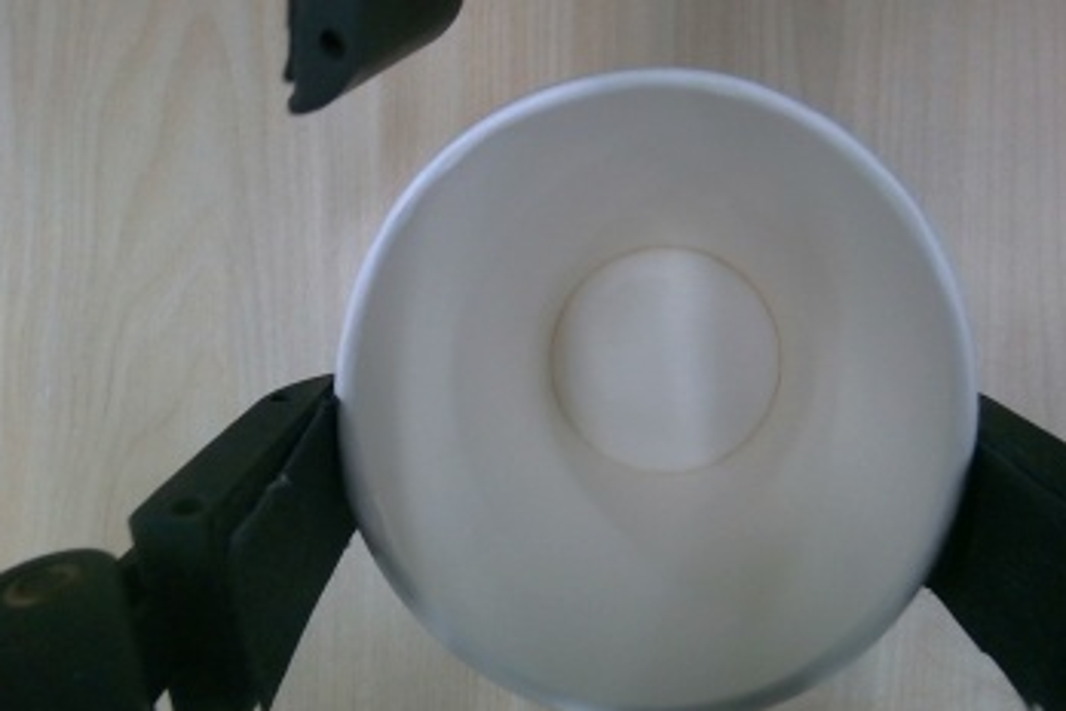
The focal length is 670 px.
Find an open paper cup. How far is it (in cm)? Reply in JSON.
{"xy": [653, 381], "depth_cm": 11.3}
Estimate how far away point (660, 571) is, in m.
0.09
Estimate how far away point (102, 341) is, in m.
0.18
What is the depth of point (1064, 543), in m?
0.06
